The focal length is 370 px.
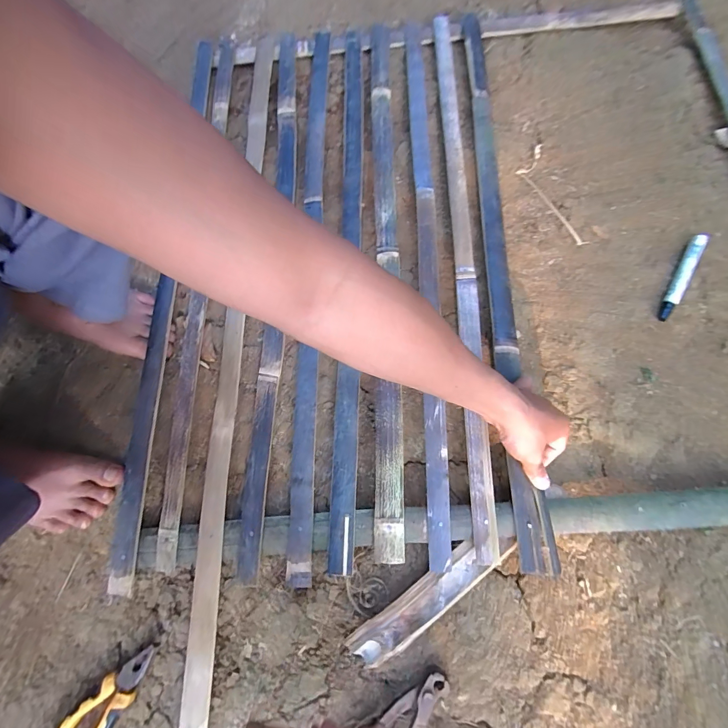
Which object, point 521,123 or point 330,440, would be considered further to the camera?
point 521,123

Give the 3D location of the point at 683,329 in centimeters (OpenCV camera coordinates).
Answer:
(44.2, -4.8, 51.3)

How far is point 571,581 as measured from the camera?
1.461 ft

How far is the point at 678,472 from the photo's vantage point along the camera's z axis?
470 millimetres

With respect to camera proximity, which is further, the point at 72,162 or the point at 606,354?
the point at 606,354

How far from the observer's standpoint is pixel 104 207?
164 millimetres

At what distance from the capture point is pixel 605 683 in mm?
415

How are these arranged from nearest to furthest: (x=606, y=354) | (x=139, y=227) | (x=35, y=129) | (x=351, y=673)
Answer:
(x=35, y=129)
(x=139, y=227)
(x=351, y=673)
(x=606, y=354)

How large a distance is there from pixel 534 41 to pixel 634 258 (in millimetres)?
441

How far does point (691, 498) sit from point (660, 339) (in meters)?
0.207

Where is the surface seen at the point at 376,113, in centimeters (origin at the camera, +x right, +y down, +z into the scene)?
(2.0, -41.7, 61.8)

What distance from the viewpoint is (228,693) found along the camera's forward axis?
426 millimetres

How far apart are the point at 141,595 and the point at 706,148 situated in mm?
1028

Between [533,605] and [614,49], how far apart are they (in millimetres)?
894

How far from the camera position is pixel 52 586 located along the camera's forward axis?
48.2cm

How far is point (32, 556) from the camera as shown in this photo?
494 millimetres

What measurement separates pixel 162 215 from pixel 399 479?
0.379m

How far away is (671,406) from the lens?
486 mm

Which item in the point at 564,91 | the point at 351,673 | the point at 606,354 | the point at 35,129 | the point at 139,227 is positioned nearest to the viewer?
the point at 35,129

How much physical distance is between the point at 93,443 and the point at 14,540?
0.511 feet

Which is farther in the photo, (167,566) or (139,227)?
(167,566)

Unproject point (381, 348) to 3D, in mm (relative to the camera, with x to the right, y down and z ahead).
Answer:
(13, -12, 277)

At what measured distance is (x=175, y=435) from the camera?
49.5cm
